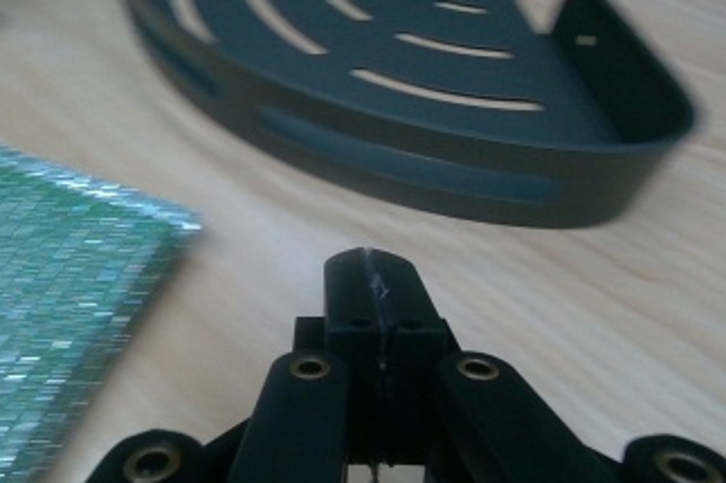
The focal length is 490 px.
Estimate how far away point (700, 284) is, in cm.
17.6
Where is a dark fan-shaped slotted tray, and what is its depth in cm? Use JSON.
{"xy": [484, 120], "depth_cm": 22.0}
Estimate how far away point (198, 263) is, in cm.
17.6
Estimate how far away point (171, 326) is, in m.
0.163
